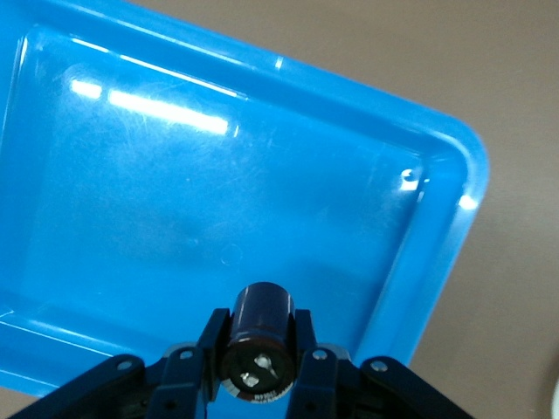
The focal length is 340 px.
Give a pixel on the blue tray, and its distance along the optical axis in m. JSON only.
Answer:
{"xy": [175, 175], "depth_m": 0.233}

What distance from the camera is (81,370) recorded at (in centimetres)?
24.4

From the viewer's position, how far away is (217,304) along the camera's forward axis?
0.820 feet

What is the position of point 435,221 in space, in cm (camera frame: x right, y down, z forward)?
(10.2, 0.5, 22.4)

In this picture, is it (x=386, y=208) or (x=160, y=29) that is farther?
(x=386, y=208)

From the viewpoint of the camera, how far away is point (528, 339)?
0.259 m

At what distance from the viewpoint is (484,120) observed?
0.228m

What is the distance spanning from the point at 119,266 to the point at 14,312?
90mm

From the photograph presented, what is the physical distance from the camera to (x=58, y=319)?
25.3 cm

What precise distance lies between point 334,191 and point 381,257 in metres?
0.059

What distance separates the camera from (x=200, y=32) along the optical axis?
7.42 inches

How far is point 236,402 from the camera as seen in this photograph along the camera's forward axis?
0.258m

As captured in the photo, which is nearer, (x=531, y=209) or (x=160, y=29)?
(x=160, y=29)

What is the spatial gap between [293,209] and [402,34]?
13.5 cm

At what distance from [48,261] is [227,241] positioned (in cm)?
13.2

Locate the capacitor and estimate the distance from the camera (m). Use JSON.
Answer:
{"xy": [259, 336], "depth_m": 0.130}

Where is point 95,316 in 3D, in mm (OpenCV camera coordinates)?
(-140, 77, 252)

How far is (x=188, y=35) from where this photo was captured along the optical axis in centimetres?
18.9

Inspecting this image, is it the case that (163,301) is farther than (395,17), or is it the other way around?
(163,301)
